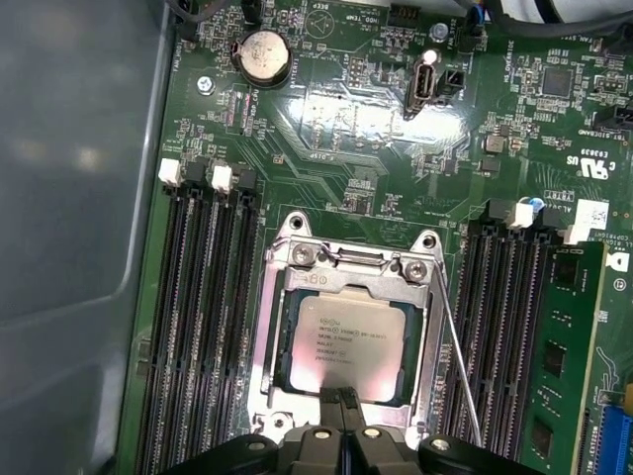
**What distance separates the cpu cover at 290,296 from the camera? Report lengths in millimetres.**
161 millimetres, roughly.

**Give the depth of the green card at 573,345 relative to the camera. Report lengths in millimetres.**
Around 138 millimetres.

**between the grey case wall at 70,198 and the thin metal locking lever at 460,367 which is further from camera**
My answer is the thin metal locking lever.

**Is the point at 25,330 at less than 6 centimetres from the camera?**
No.

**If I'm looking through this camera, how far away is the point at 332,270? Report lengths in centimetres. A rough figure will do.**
The depth is 16 centimetres.

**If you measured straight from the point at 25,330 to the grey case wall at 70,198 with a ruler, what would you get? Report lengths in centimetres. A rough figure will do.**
It comes to 4 centimetres.

